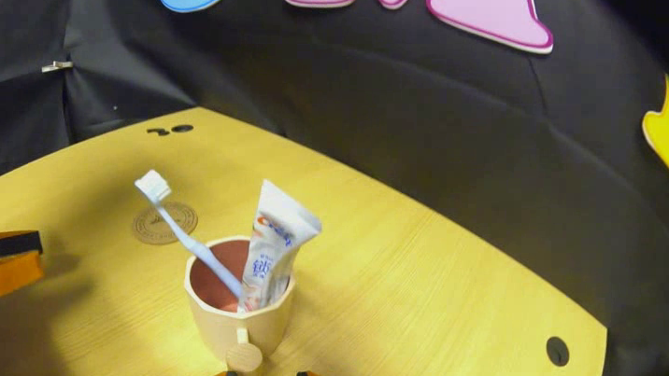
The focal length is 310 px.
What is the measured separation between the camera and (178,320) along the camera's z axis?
222mm

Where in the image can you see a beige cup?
[237, 316]

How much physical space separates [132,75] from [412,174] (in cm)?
84.5

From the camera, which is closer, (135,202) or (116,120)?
(135,202)

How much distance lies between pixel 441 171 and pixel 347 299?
27.4cm

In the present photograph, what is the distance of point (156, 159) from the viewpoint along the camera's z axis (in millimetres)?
506

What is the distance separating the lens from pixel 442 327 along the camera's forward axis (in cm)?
26.7

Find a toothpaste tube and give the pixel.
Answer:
(272, 242)

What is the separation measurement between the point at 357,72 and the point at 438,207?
274mm

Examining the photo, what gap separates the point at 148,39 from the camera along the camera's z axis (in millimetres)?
638

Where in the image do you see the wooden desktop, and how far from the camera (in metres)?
[417,305], 0.291 metres

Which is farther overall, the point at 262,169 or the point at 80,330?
the point at 262,169

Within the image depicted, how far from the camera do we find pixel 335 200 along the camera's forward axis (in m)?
0.451

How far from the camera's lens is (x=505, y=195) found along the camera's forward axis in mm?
392

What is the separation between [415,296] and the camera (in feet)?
0.993

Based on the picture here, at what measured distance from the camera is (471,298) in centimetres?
31.2

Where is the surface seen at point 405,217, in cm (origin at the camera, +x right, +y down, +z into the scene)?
(10.8, 4.7, 43.9)

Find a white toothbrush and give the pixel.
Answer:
(188, 232)

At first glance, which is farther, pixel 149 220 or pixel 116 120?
pixel 116 120

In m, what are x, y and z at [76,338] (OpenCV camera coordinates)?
(-0.235, 0.151, 0.166)
